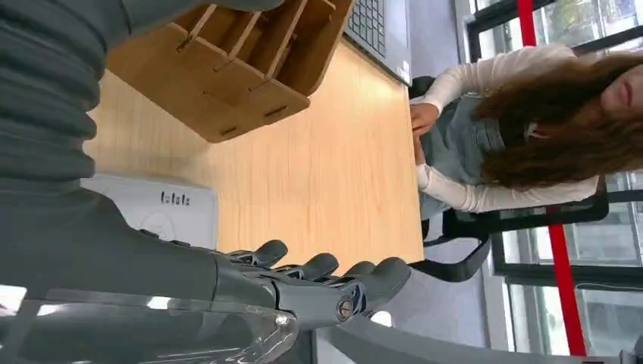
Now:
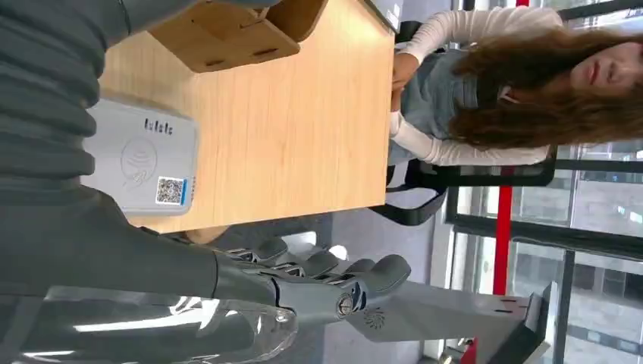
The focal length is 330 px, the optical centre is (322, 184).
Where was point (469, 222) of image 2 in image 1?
[522, 271]
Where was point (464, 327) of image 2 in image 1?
out of view
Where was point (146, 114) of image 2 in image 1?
[163, 187]
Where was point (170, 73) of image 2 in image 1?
[188, 147]
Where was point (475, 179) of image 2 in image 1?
[517, 222]
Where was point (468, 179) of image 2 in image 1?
[509, 222]
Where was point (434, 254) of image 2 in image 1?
[489, 311]
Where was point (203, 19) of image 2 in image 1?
[213, 88]
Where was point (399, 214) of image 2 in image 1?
[443, 270]
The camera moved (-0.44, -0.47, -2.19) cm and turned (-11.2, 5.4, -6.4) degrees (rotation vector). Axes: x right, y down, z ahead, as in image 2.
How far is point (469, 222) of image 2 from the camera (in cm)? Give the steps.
Same point in image 1: (522, 271)
Lens distortion: small
With the camera's turn undone = (522, 271) rotated by (11.2, -5.4, 6.4) degrees = (469, 220)
Disparity in y = 220 - 222 = -2 px, too small to triangulate
Depth by eye ≈ 304.8 cm
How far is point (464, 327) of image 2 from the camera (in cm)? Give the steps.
Same point in image 1: out of view, so can't triangulate
Depth by eye ≈ 100.4 cm
